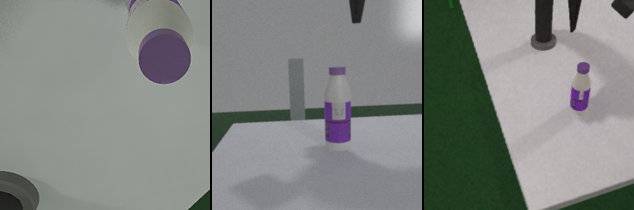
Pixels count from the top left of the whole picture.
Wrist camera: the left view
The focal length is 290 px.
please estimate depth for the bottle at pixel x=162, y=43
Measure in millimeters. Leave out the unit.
160
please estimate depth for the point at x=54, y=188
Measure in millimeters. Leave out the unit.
427
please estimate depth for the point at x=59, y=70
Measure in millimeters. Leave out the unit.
339
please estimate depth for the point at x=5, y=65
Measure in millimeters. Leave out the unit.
343
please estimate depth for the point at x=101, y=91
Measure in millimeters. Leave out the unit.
346
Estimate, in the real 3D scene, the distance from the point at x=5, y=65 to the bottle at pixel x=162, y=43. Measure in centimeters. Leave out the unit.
23.0
